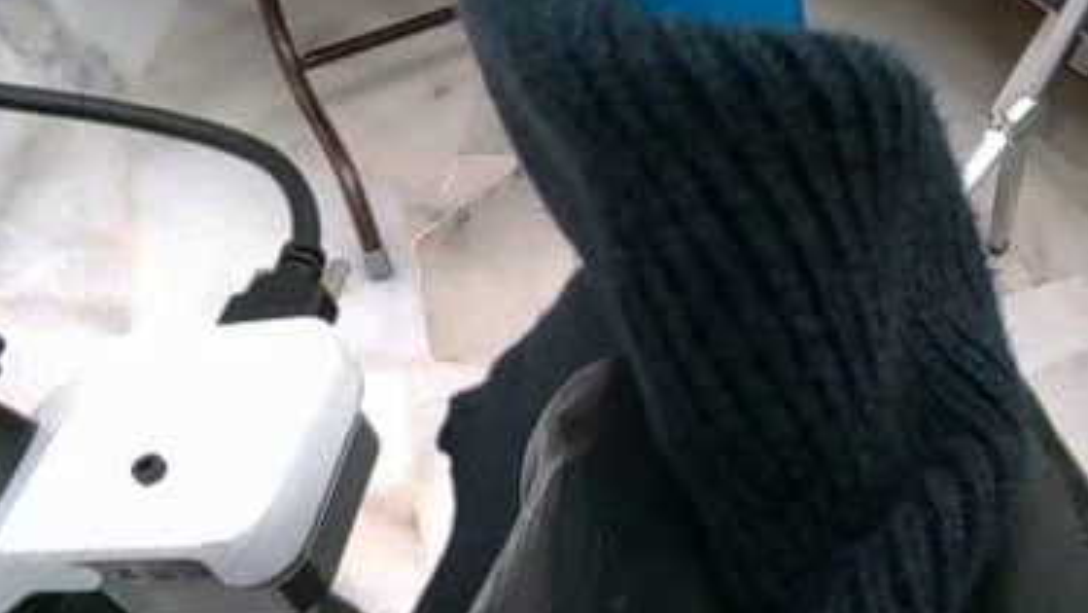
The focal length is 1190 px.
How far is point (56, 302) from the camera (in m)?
1.08
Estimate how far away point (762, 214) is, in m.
0.06
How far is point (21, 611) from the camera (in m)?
0.22
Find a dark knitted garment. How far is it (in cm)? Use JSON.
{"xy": [751, 188], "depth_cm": 5.6}
